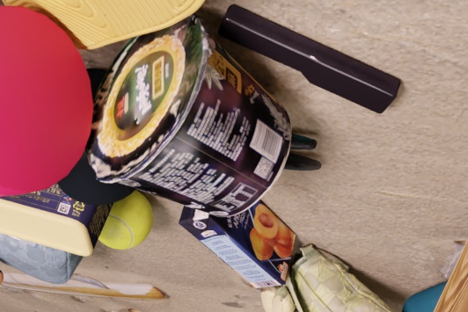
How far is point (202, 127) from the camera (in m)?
0.55
